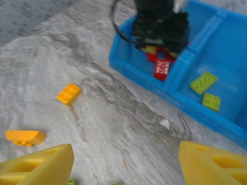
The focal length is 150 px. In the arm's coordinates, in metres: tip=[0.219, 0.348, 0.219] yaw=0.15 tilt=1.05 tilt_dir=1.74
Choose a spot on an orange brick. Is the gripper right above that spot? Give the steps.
Orange brick: pixel (68, 93)
Where the gripper would land: (130, 179)
Gap right in the image ≈ -0.132 m
Gap up in the image ≈ 0.167 m
Image right, in the arm's axes = (cos(yaw), sin(yaw)) = (cos(0.15), sin(0.15)) = (0.989, 0.149)
Image up, in the arm's axes = (-sin(yaw), cos(yaw)) = (-0.149, 0.989)
Move = gap right × image right + gap up × image up = -0.132 × (0.989, 0.149) + 0.167 × (-0.149, 0.989) = (-0.155, 0.145) m
Goal = tip + move = (0.219, 0.348) + (-0.155, 0.145) = (0.064, 0.493) m
Length of the move = √((-0.155)² + 0.145²) = 0.212 m
Lined up (within 0.02 m)? 0.212 ≥ 0.02, so no
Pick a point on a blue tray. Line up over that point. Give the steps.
Blue tray: pixel (131, 69)
Where the gripper would land: (130, 179)
Gap right in the image ≈ 0.010 m
Gap up in the image ≈ 0.201 m
Image right, in the arm's axes = (cos(yaw), sin(yaw)) = (cos(0.15), sin(0.15)) = (0.989, 0.149)
Image up, in the arm's axes = (-sin(yaw), cos(yaw)) = (-0.149, 0.989)
Move = gap right × image right + gap up × image up = 0.010 × (0.989, 0.149) + 0.201 × (-0.149, 0.989) = (-0.020, 0.200) m
Goal = tip + move = (0.219, 0.348) + (-0.020, 0.200) = (0.199, 0.548) m
Length of the move = √((-0.020)² + 0.200²) = 0.201 m
Lined up to begin with (within 0.02 m)? 0.201 ≥ 0.02, so no
